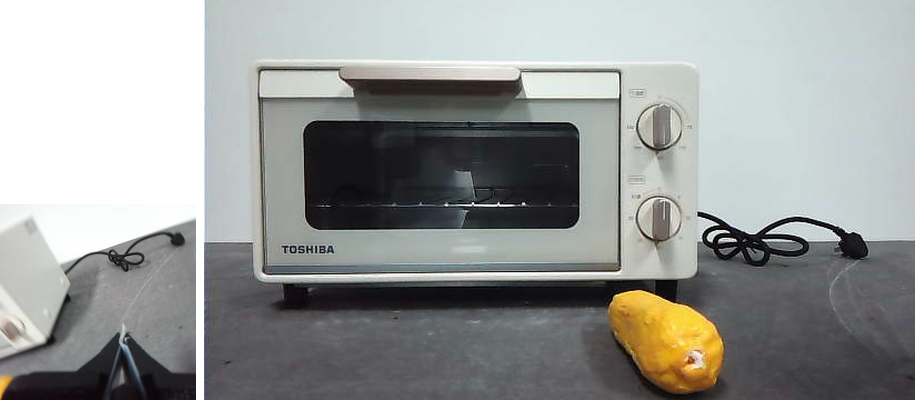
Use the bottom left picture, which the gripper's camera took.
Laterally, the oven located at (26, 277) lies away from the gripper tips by 17 cm to the left.
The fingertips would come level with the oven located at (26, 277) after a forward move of 20 cm.
